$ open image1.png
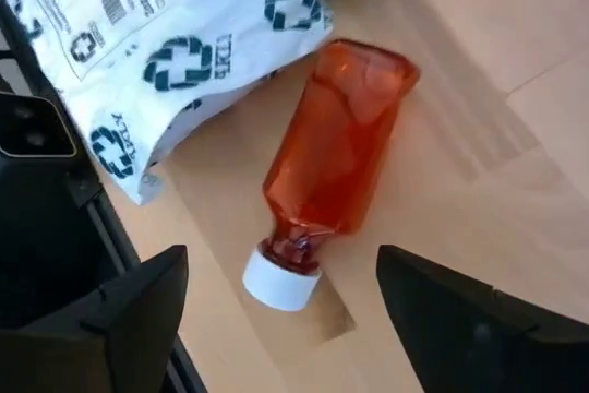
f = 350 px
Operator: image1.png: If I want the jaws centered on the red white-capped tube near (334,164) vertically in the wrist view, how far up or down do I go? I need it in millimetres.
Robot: 23 millimetres up.
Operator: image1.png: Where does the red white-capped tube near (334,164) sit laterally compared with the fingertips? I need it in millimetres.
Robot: 20 millimetres right.
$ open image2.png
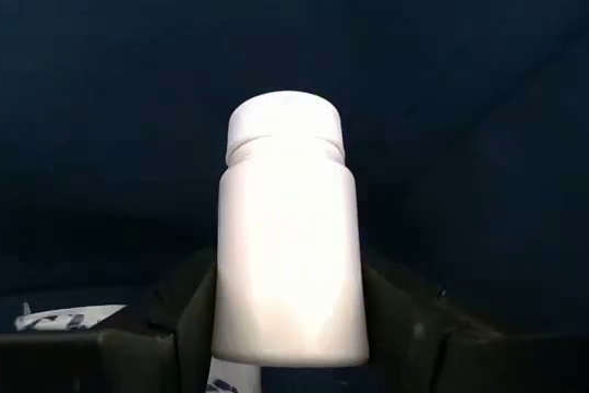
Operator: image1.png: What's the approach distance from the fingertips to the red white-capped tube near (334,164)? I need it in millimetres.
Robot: Approximately 24 millimetres.
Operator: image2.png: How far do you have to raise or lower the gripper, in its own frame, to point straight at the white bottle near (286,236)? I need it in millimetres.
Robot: 17 millimetres up.
